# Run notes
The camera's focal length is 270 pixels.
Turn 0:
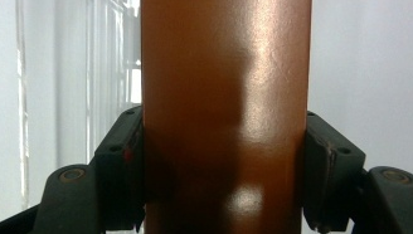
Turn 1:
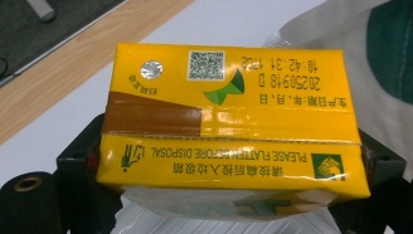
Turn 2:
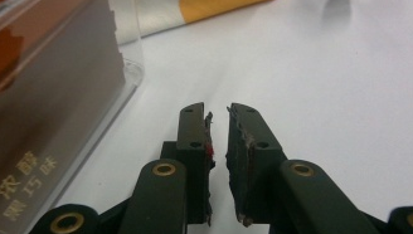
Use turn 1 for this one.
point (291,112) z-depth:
3 inches
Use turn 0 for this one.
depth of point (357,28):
8 inches
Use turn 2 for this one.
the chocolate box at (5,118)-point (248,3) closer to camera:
the chocolate box at (5,118)
